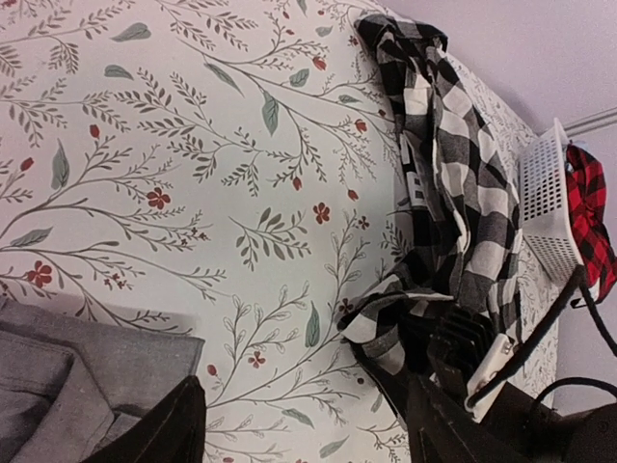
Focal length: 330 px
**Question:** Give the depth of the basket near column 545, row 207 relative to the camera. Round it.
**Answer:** Around 44 cm

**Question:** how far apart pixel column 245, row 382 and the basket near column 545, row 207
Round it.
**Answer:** Around 51 cm

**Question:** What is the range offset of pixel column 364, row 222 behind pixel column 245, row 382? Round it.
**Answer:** Around 8 cm

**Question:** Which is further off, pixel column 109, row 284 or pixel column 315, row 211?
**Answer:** Pixel column 315, row 211

